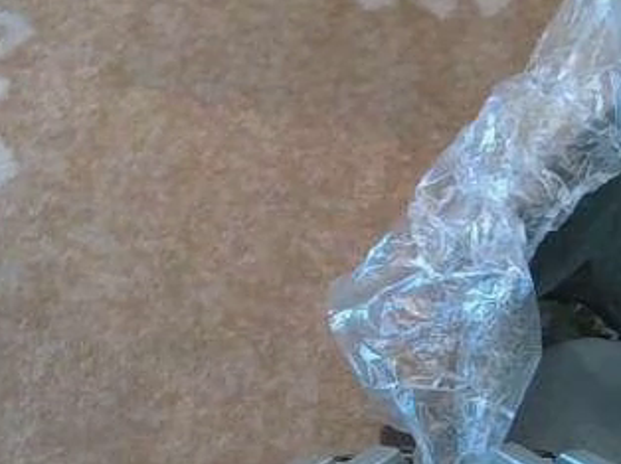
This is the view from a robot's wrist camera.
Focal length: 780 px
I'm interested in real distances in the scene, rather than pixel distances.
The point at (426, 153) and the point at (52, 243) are 233 millimeters apart.
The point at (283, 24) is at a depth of 537 millimeters.
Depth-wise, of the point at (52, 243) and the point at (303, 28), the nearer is the point at (52, 243).
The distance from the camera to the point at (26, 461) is 412 millimeters.
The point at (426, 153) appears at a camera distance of 503 millimeters.
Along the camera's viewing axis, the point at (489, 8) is 555 millimeters out.
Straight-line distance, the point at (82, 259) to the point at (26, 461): 114 millimeters.
